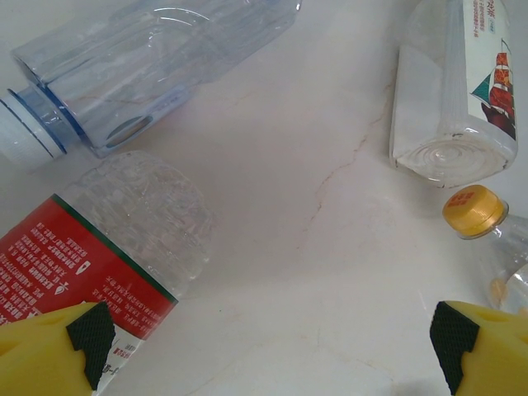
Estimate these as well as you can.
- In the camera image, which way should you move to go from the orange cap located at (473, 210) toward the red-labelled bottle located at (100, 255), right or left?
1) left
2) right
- 1
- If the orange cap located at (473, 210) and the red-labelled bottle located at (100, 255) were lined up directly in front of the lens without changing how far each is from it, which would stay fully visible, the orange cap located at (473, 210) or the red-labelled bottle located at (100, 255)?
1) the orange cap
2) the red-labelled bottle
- 2
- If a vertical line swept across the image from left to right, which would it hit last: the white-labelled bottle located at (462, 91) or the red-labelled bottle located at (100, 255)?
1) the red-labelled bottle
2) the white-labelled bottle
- 2
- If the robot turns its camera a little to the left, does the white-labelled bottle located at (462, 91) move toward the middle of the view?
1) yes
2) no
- 2
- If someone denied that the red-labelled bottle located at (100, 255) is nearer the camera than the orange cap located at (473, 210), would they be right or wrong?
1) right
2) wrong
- 2
